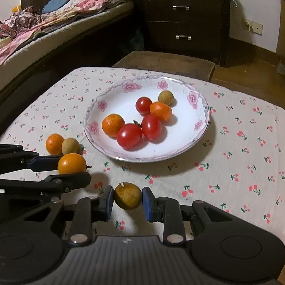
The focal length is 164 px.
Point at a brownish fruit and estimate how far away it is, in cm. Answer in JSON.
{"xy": [128, 195], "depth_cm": 13.4}
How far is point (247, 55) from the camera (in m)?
0.844
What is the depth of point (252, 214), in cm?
14.0
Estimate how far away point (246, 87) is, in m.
0.649
